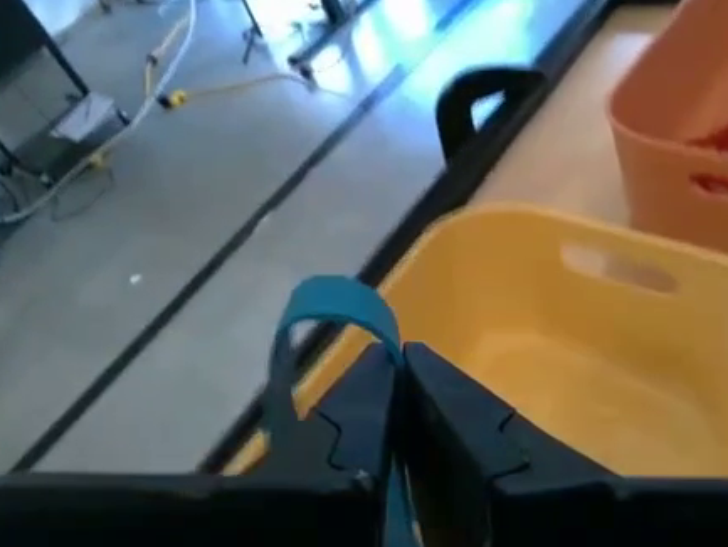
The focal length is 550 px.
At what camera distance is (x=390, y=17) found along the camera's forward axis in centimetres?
269.9

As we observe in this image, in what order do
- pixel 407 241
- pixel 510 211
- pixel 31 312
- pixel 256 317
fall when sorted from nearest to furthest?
pixel 510 211, pixel 407 241, pixel 256 317, pixel 31 312

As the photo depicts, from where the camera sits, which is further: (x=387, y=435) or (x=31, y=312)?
(x=31, y=312)

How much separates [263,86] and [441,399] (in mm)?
2751

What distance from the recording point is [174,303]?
1.740 meters

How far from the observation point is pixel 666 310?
8.61 inches

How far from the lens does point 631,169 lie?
266mm

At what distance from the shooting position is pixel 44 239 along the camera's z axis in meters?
2.296

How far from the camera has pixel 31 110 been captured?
2.708 m

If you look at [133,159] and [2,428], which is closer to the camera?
[2,428]

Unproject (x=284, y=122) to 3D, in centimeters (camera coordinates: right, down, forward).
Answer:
(-34.0, -64.9, 232.8)

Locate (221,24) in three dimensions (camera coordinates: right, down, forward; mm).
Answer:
(-897, -1560, 3371)

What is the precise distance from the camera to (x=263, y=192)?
2020mm

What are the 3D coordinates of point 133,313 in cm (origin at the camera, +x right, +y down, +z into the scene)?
(-76.1, 13.3, 177.5)

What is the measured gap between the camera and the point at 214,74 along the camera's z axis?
113.85 inches

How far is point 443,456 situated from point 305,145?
2152 mm

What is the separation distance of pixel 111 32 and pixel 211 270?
10.136ft

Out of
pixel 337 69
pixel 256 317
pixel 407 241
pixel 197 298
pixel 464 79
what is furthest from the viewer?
pixel 337 69

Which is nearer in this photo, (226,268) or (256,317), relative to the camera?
(256,317)

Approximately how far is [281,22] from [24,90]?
4.596ft

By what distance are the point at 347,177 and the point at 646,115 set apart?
1646 millimetres

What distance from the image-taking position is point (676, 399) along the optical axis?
0.237m

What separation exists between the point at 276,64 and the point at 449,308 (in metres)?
2.733
